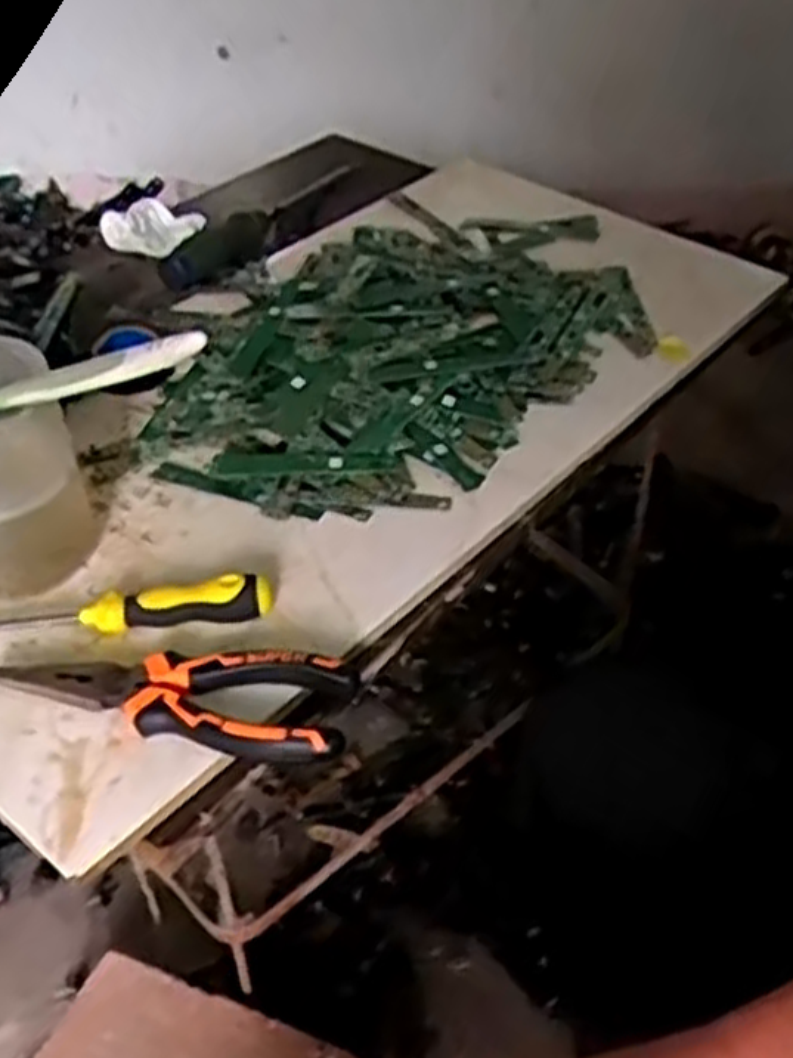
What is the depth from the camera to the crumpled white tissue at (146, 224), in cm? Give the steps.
Edge pixels: (102, 213), (199, 231)
Physical size across the line of sight ≈ 7.3 cm
Apparent size = √((199 - 102)² + (231 - 213)²) = 99 px
Focal length ≈ 1070 px
Distance from the camera = focal length × physical size / apparent size = 1070 × 7.3 / 99 = 78.9 cm
